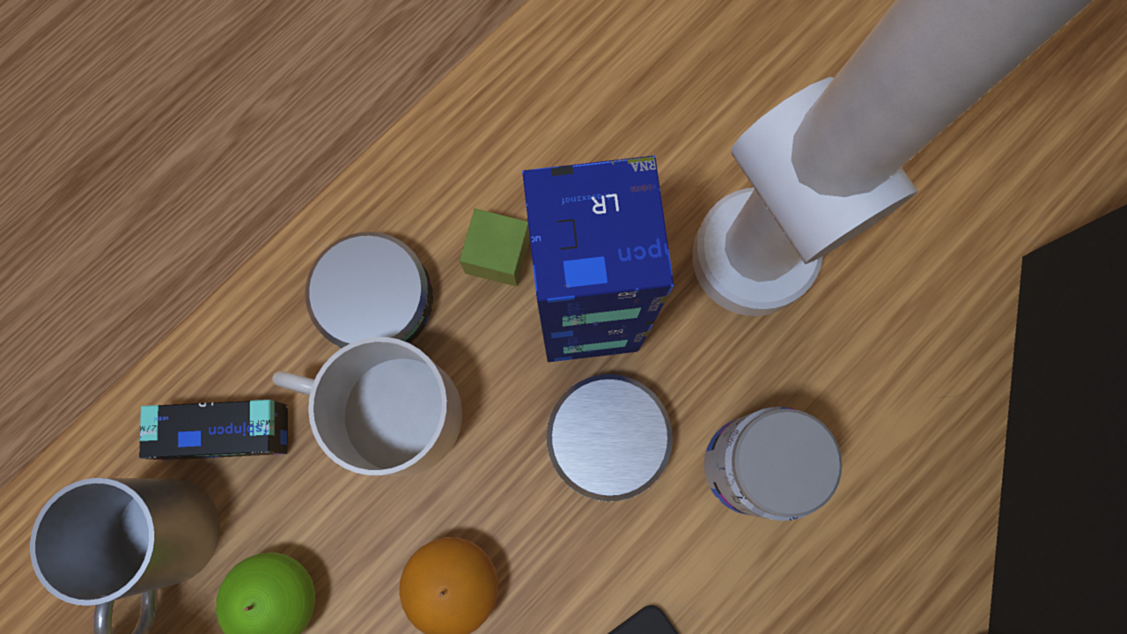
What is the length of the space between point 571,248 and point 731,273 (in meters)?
0.223

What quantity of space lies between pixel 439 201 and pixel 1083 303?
1.434 ft

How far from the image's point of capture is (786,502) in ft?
1.732

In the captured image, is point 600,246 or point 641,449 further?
point 641,449

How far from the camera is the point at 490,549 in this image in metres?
0.633

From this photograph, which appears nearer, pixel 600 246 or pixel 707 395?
pixel 600 246

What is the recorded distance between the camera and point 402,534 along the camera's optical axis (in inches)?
25.01

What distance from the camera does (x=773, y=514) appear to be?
53.5 cm

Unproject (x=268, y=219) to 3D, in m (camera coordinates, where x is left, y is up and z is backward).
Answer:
(0.469, 0.155, -1.456)

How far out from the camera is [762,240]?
55.1cm

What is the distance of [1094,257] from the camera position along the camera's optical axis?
569 mm

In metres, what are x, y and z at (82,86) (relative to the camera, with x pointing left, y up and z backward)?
(0.787, 0.377, -1.498)

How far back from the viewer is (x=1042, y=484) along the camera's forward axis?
58.5cm

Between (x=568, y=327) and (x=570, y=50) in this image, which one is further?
(x=570, y=50)

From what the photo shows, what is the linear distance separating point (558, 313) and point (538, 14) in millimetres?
329

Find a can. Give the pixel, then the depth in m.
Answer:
(609, 438), 0.612 m

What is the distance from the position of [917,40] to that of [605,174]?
0.519 ft

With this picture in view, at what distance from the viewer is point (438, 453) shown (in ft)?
1.987
